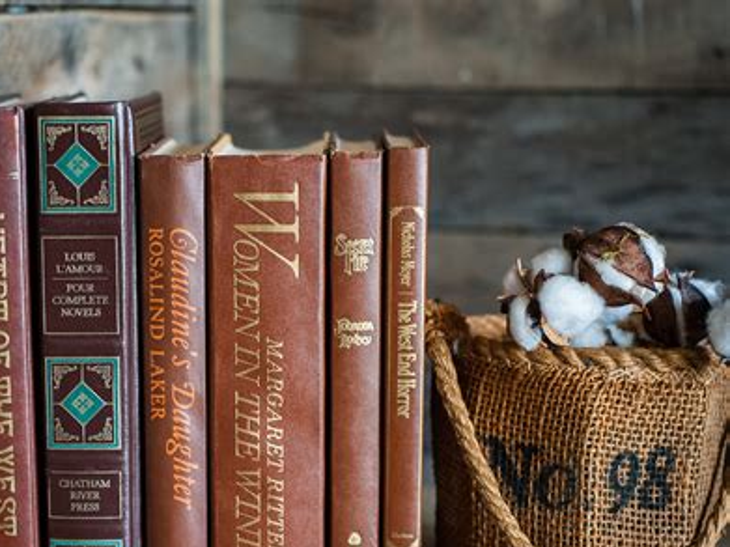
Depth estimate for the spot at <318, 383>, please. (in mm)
The spot at <318, 383> sits about 951 millimetres away.

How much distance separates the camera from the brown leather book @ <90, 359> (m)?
The camera is 0.947 metres from the brown leather book @ <90, 359>.

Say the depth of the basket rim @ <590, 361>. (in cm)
That's 95.4 centimetres.

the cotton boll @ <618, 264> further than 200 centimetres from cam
No.

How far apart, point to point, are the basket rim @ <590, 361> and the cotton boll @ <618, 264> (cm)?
Around 4.6 centimetres.

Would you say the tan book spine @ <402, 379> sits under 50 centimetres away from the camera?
No.

